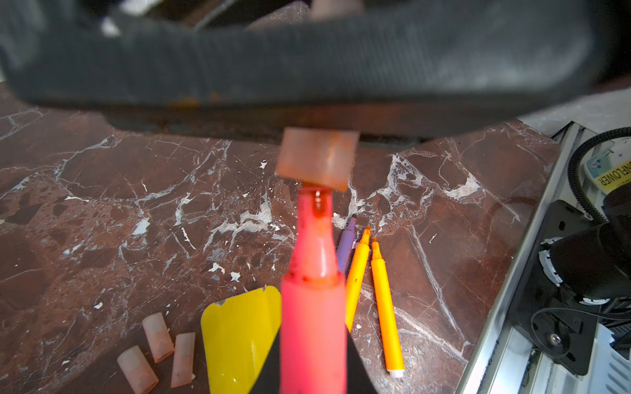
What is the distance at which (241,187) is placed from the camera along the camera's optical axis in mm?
291

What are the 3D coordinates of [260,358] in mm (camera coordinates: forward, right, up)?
(200, -49, -137)

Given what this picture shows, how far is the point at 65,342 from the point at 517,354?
1.409 ft

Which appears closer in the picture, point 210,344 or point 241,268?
point 210,344

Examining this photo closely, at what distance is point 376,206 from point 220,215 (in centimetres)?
19.8

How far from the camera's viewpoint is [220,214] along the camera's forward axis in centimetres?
27.1

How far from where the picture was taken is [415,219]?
289 mm

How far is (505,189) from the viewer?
0.33m

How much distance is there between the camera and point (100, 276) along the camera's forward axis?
0.747 feet

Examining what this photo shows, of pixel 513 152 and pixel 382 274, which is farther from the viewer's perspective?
pixel 513 152

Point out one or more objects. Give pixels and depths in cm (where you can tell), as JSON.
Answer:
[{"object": "yellow sticker", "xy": [613, 174]}, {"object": "black ribbed cable", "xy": [574, 179]}, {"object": "counter", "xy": [102, 204], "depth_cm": 26.5}]

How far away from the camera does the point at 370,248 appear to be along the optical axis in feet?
0.86

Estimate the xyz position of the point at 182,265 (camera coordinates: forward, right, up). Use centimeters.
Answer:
(23.9, -14.2, -7.0)

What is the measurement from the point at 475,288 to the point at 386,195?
140 mm

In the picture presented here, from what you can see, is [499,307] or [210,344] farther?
[499,307]

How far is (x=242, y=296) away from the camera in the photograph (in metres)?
0.21

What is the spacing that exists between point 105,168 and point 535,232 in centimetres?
57.3

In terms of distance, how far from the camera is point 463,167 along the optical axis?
340 millimetres
